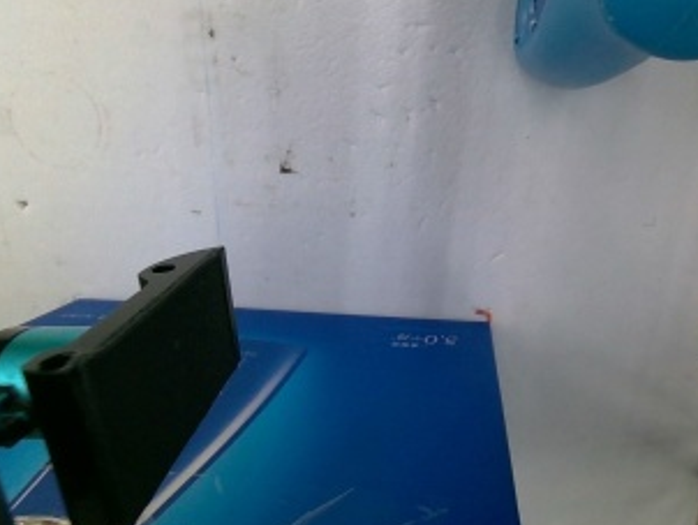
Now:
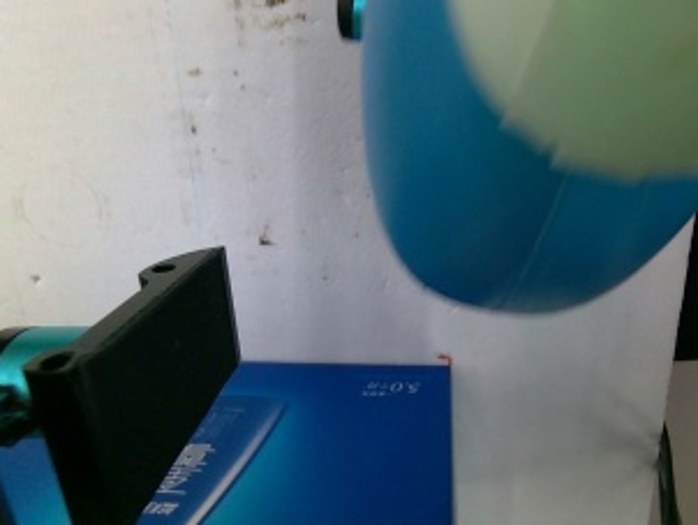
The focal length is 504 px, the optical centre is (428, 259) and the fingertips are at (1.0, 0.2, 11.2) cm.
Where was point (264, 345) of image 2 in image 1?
[280, 291]
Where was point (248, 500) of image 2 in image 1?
[262, 446]
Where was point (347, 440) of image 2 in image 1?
[378, 389]
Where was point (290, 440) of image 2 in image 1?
[308, 388]
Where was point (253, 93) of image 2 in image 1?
out of view
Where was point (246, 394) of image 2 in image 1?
[259, 339]
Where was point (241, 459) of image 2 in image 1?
[252, 403]
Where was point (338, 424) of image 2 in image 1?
[366, 372]
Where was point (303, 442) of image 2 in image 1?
[327, 389]
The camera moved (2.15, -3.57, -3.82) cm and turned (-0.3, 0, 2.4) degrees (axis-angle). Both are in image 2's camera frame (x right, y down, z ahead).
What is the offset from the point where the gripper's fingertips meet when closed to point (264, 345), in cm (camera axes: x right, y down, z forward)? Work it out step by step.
In image 1: (280, 291)
Lens distortion: small
Corrected for the turn = (280, 291) rotated by (0.3, 0, -2.4) degrees = (281, 295)
Shift in y = 295 - 345 = -50 px
Pixels from centre = 295 - 259 = 36 px
Depth = (focal length * move down - pixels from centre * move ahead) / shift = (504 * (-3.57) - 36 * (-3.82)) / (-50) = (-1799.28 - (-137.52)) / (-50) = -1661.76 / (-50) = 33.2 cm
Right of the camera = (x - centre x) * depth / focal length = (264 - 428) * 33.2 / 504 = -10.8 cm
Down from the camera = (y - centre y) * depth / focal length = (345 - 259) * 33.2 / 504 = 5.7 cm
From the fingertips = (right, down, depth) - fingertips = (-10.8, 5.7, 33.2) - (1.0, 0.2, 11.2) = (-11.8, 5.5, 22.0) cm
Between the fingers? no
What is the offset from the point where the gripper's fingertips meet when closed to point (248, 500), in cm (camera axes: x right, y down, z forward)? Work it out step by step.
In image 1: (262, 446)
Lens distortion: small
Corrected for the turn = (262, 446) rotated by (0.3, 0, -2.4) degrees = (270, 450)
Shift in y = 450 - 500 = -50 px
Pixels from centre = 450 - 259 = 191 px
Depth = (focal length * move down - pixels from centre * move ahead) / shift = (504 * (-3.57) - 191 * (-3.82)) / (-50) = (-1799.28 - (-729.62)) / (-50) = -1069.66 / (-50) = 21.4 cm
Right of the camera ≈ -7.7 cm
Down from the camera ≈ 10.4 cm
From the fingertips = (right, down, depth) - fingertips = (-7.7, 10.4, 21.4) - (1.0, 0.2, 11.2) = (-8.7, 10.2, 10.2) cm
Between the fingers? no
